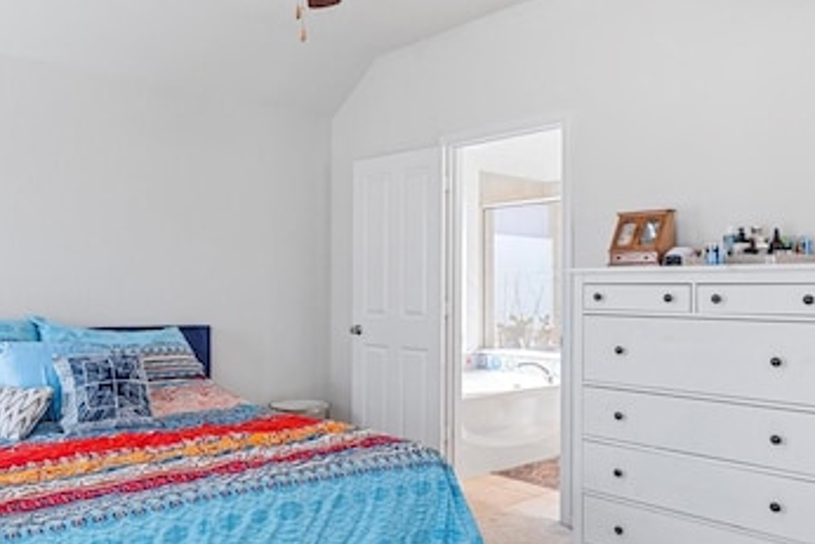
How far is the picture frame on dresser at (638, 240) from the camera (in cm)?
333.4
